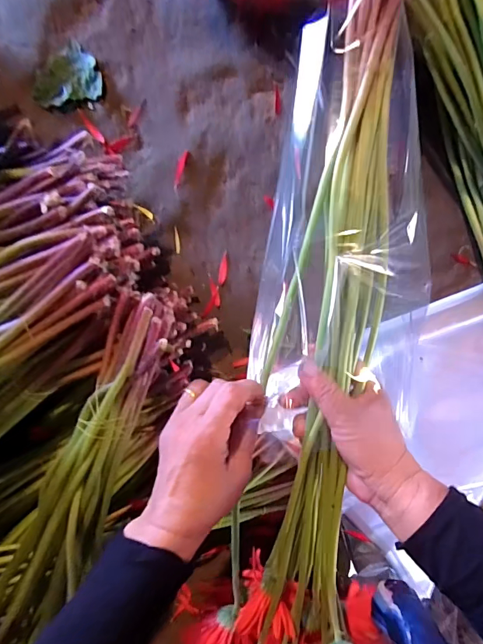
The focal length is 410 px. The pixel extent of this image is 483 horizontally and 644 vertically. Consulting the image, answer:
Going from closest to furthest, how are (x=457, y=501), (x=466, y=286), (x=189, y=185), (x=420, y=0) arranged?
(x=457, y=501), (x=420, y=0), (x=466, y=286), (x=189, y=185)

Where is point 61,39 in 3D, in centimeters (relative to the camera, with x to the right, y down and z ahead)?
(-17.5, -27.5, 57.1)

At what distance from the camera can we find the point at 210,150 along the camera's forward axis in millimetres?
534

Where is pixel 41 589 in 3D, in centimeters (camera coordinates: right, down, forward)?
(-17.7, 24.4, 35.7)

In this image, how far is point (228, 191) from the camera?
1.739ft

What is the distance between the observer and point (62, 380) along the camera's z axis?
38.6cm

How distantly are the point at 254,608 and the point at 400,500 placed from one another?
16.6cm

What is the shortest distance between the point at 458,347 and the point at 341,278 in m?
0.248

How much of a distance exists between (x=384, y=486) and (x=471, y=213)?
1.126 feet

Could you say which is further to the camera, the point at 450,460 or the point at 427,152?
the point at 427,152

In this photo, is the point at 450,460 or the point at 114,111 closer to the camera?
the point at 450,460

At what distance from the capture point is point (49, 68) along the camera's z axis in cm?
56.3

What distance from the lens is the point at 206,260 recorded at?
52.2cm

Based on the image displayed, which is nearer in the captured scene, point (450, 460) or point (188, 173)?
point (450, 460)

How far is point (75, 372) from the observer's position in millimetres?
390

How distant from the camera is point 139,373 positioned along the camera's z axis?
0.327 m

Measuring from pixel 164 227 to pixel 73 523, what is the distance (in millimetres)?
332

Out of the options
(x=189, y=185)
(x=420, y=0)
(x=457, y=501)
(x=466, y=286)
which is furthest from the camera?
(x=189, y=185)

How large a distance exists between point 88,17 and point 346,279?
1.489ft

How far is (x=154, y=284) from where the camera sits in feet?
1.687

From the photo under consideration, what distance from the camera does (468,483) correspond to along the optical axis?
0.421 meters

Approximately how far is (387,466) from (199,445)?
0.130 meters

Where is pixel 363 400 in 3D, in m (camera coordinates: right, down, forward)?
(0.095, 0.063, 0.297)
